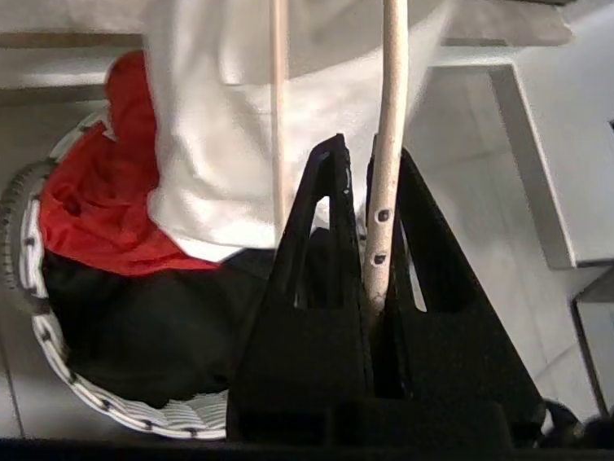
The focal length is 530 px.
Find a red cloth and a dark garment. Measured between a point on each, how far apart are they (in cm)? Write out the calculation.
Red cloth: pixel (98, 227), depth ≈ 45.9 cm
Dark garment: pixel (156, 325), depth ≈ 46.2 cm
Offset across the image ≈ 9.9 cm
Depth offset = 46.2 − 45.9 = 0.3 cm
Distance = √(offset across the image² + depth offset²) = √(9.9² + 0.3²) = 9.9 cm
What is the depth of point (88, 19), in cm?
55.3
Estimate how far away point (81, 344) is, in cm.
43.7
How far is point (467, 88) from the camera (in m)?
1.408
